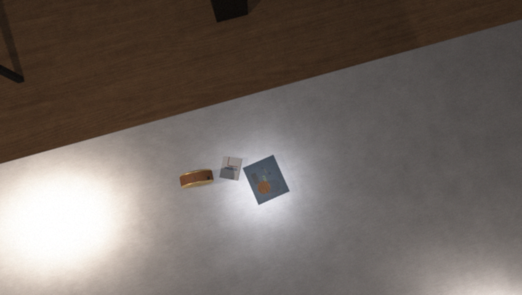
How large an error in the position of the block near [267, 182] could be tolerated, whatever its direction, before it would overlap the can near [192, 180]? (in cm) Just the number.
8
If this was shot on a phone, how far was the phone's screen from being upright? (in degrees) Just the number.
81
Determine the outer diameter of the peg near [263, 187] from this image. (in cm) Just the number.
3
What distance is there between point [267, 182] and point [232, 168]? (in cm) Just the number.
11
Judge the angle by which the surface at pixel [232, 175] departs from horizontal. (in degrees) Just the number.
17
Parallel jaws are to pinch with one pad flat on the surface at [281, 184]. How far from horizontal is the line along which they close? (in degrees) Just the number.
90
